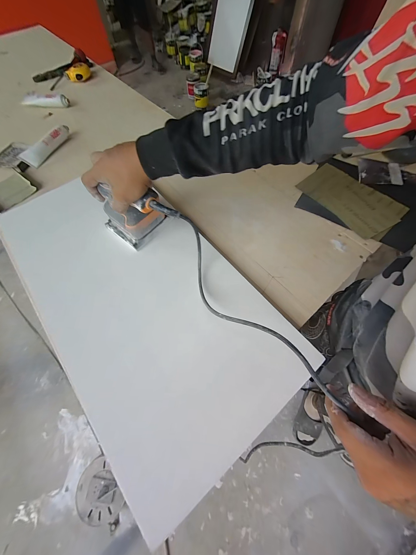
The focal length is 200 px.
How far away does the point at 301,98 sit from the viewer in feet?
0.742

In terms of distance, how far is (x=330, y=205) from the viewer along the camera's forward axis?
47.2cm

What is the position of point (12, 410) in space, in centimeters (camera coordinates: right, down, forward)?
(-101.8, 68.9, 101.5)

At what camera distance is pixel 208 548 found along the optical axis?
0.836 meters

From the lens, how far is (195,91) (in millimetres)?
2049

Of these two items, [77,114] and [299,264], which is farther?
[77,114]

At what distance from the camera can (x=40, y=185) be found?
52.5 centimetres

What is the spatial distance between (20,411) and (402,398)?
5.071 feet

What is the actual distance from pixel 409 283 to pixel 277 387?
228mm

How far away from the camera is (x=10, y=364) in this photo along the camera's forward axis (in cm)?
112.2

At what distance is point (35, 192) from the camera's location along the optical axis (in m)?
0.509

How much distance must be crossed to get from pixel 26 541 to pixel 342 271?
1616 mm

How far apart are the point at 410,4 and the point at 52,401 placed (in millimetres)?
1625

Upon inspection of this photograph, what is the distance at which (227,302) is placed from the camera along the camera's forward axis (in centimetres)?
36.5

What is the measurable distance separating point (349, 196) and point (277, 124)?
0.358 metres

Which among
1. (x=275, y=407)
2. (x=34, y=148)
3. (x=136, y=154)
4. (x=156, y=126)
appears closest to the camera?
(x=136, y=154)

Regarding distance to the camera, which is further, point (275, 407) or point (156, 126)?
point (156, 126)

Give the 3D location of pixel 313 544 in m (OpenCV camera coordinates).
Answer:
(0.451, 1.144, 0.839)

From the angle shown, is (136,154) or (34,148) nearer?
(136,154)

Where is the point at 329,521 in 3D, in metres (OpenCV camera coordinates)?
(0.539, 1.078, 0.865)

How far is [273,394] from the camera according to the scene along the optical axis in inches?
12.04

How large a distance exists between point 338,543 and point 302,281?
127.0 cm

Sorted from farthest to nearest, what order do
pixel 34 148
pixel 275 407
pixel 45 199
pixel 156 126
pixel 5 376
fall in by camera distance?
pixel 5 376 → pixel 156 126 → pixel 34 148 → pixel 45 199 → pixel 275 407
